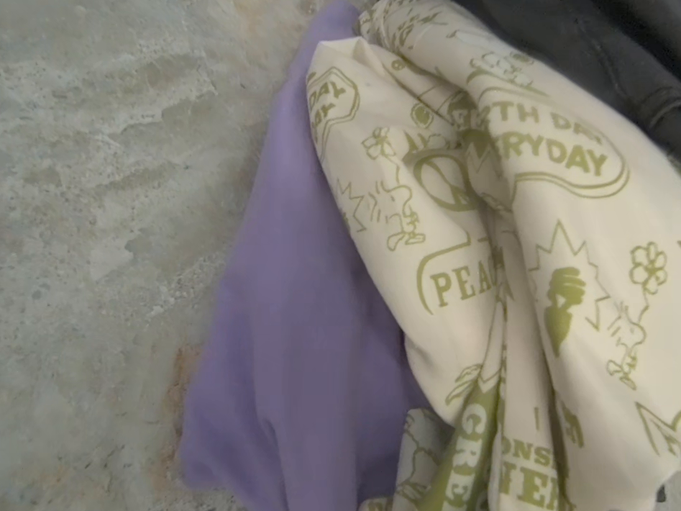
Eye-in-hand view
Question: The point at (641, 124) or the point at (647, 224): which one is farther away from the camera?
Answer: The point at (641, 124).

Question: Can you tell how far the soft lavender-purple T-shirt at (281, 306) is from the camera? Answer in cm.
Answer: 18.5 cm.

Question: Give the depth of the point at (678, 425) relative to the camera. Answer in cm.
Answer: 14.1 cm.

